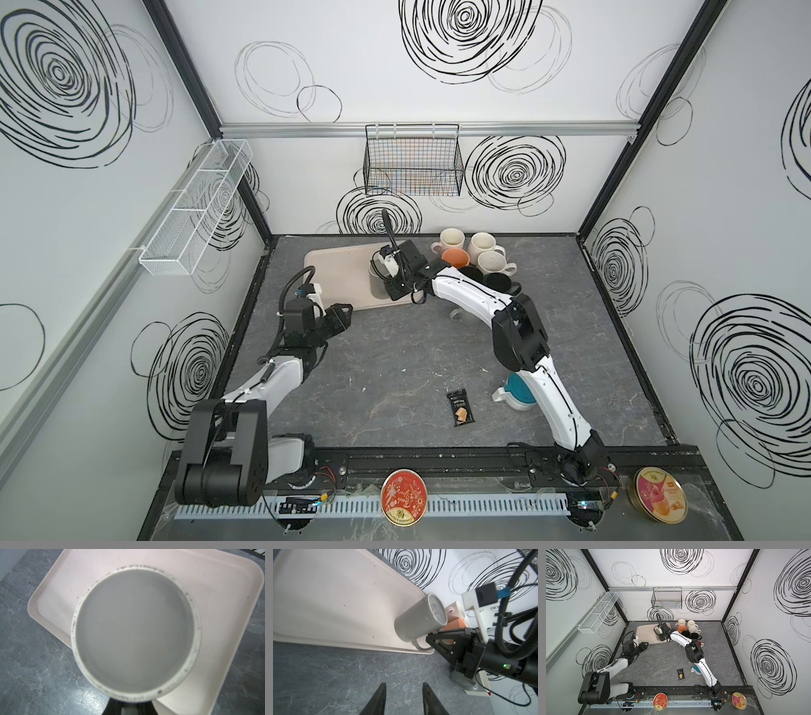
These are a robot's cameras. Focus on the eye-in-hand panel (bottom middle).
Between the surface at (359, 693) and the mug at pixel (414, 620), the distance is 6.7 inches.
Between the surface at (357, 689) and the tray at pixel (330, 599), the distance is 6.5 inches.
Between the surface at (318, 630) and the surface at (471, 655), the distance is 9.9 inches.
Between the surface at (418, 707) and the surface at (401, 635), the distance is 6.8 inches.
